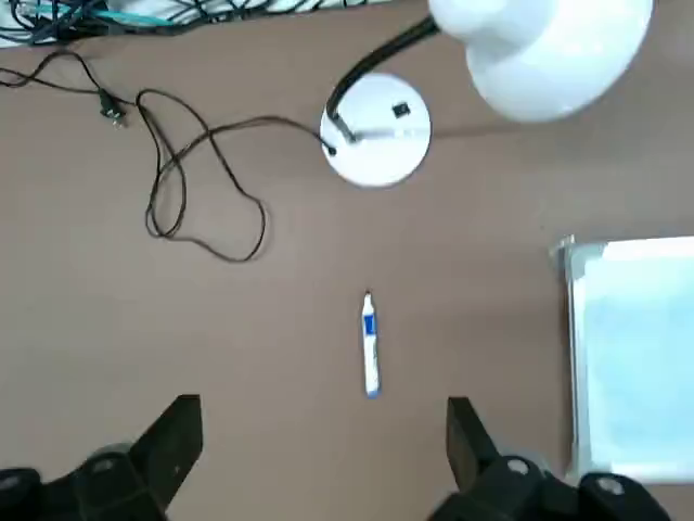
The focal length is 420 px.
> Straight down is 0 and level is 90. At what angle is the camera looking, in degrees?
5 degrees.
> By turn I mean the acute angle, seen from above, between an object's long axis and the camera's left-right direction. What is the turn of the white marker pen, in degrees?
86 degrees.
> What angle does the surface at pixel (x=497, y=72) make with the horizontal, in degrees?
72 degrees.
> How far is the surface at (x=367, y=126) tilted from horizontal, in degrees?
4 degrees.
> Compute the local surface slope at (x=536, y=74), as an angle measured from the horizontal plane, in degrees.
61 degrees.
